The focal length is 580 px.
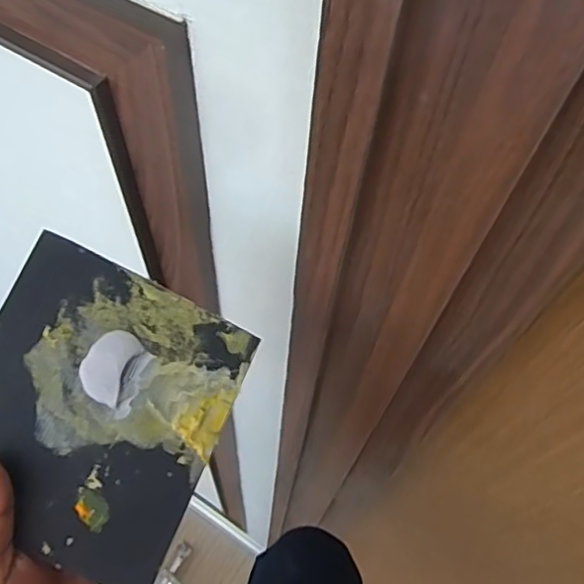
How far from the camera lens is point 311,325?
47.3 cm

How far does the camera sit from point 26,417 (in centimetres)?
34.6

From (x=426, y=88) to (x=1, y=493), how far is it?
0.998 feet

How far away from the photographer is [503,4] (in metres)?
0.218

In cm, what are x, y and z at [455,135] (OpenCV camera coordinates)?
(7.6, -7.3, 27.4)

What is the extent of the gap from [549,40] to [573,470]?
1.594 feet

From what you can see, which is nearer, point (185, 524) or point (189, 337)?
point (189, 337)

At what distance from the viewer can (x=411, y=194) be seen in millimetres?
317

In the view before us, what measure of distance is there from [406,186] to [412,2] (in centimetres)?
10.3

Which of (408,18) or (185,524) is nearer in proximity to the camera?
(408,18)

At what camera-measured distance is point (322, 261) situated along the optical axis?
38.9 cm

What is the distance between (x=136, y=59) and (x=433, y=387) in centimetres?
35.4

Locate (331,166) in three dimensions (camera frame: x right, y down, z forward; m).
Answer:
(0.021, -0.067, 0.313)

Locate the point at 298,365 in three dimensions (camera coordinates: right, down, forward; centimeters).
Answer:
(0.6, 7.0, 56.1)

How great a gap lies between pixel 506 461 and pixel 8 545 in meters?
0.499

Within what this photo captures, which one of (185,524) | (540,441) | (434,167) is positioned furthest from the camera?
(185,524)

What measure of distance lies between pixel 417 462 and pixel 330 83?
609mm

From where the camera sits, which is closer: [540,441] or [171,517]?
[171,517]

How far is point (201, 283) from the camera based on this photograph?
611 millimetres

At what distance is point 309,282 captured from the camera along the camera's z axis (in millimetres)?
417

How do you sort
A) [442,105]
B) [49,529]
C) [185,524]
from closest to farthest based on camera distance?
[442,105], [49,529], [185,524]

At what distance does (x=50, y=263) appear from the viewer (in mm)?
352

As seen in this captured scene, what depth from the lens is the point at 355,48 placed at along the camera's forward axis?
0.246 metres
